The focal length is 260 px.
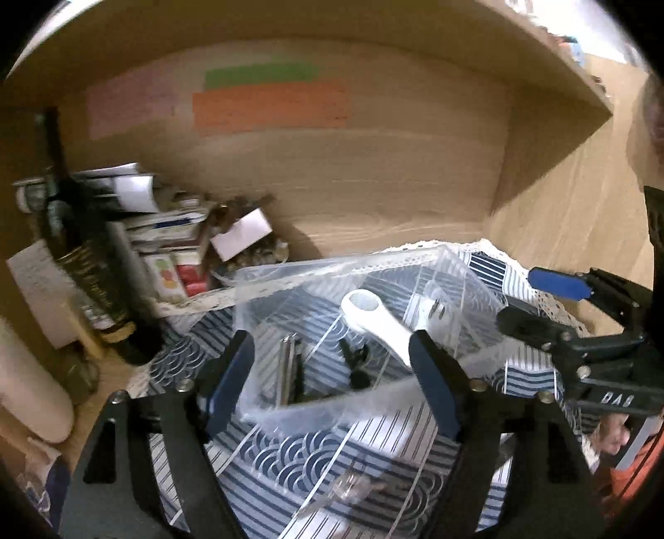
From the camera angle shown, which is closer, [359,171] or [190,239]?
[190,239]

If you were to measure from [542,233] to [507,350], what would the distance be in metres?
0.275

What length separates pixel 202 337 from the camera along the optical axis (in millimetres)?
256

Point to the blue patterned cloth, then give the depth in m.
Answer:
(324, 460), 0.171 m

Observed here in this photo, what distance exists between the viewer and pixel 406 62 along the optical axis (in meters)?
0.259

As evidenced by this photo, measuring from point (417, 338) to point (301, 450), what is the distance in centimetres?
16.0

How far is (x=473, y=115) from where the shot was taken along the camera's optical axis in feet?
1.058

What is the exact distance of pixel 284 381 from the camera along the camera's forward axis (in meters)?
0.222

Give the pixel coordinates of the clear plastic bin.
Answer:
(365, 331)

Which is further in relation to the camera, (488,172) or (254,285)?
(488,172)

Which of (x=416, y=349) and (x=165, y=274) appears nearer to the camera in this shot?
(x=416, y=349)

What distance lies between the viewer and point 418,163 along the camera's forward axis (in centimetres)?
36.5

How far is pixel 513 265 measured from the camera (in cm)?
38.2

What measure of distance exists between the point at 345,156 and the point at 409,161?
0.106 meters

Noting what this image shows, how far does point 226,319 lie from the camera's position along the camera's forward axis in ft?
0.911

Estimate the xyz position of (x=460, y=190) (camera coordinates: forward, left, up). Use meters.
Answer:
(0.410, -0.235, 0.144)

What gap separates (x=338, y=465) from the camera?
16.8 cm

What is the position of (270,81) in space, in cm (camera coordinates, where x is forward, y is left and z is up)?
(25.0, 7.6, 23.4)

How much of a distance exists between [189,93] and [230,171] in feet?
0.423
